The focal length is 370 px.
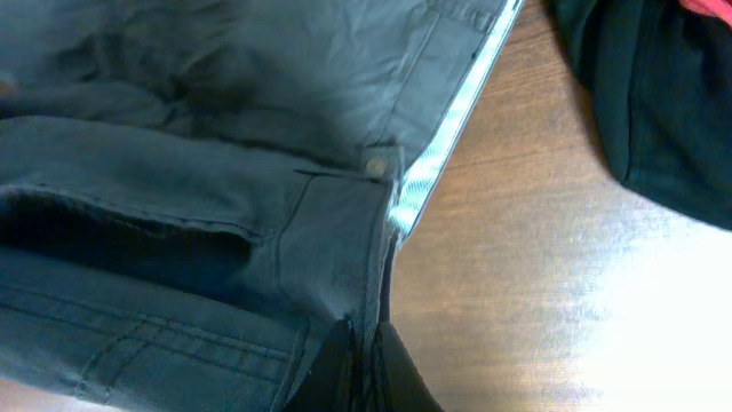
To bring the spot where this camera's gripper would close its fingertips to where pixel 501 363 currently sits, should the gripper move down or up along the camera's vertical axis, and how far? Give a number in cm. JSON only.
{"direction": "down", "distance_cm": 8.6}

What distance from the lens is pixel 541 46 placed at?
23.6 centimetres

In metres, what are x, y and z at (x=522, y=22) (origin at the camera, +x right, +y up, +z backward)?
(0.103, 0.118, -0.237)

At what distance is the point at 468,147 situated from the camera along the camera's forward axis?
0.262 meters

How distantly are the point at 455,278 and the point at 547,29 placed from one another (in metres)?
0.180

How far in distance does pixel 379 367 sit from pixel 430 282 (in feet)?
0.745

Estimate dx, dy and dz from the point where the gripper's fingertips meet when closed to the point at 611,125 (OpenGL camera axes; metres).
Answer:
(0.148, 0.082, -0.125)

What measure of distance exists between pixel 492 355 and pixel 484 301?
0.144ft

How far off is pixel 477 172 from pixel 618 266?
11.0cm

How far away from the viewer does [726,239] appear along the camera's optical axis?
0.222 m

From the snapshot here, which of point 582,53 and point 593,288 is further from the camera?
point 593,288

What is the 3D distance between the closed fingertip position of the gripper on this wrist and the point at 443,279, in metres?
0.201

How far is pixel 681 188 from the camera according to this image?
0.704 ft

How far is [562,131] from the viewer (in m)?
0.240

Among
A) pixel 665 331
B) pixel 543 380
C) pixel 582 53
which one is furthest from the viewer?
pixel 543 380

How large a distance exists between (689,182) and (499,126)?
0.363 feet

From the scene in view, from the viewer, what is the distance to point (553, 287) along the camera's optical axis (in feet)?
0.850

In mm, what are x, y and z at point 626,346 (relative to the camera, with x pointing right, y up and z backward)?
(180, -96, -251)

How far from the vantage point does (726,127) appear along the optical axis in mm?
192

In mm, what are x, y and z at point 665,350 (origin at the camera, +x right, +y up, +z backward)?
(200, -96, -243)

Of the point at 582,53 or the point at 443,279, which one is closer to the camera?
the point at 582,53

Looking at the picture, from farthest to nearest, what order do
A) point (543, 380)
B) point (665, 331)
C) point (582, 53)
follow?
point (543, 380) > point (665, 331) > point (582, 53)

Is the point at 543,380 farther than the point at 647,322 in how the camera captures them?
Yes

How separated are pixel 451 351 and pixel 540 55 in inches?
8.82

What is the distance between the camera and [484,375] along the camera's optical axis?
0.944 feet

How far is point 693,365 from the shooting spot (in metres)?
0.240
